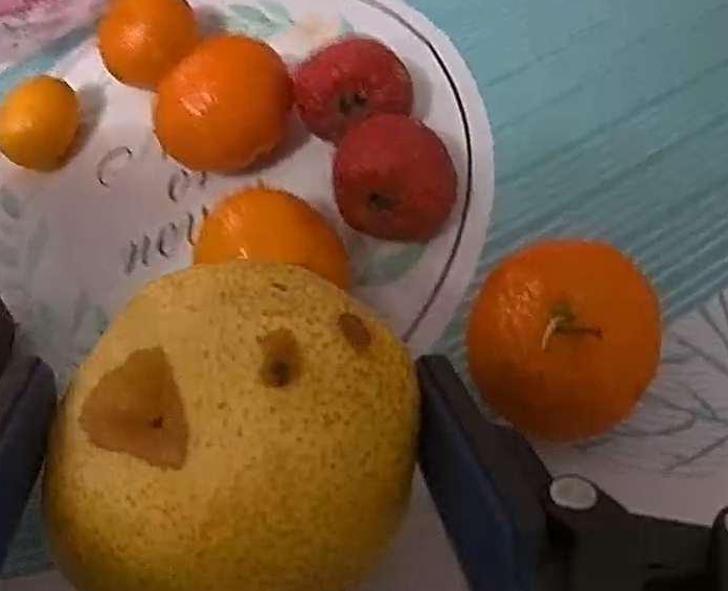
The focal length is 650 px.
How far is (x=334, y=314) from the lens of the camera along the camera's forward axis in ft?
0.350

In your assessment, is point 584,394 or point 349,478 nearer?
point 349,478

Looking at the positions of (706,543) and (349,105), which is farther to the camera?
(349,105)

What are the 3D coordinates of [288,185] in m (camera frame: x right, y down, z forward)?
(-0.023, -0.034, 0.195)

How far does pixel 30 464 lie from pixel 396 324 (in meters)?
0.102

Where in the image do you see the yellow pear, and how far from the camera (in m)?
(228, 450), 0.090 m

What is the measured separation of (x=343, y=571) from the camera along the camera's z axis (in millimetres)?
97

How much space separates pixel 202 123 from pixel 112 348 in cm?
9.2

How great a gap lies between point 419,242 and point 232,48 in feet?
0.259

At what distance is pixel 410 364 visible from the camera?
0.382ft

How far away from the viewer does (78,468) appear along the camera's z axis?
0.301ft

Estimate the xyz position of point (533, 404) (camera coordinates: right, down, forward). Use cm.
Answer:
(3.5, 2.3, 12.7)

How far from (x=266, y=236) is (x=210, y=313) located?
5.0 centimetres

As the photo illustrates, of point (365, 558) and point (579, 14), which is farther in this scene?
point (579, 14)

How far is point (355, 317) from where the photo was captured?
0.110m

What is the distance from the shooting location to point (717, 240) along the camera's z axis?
0.159 metres

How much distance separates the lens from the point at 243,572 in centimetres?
8.9

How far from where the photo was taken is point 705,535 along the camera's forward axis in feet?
0.270
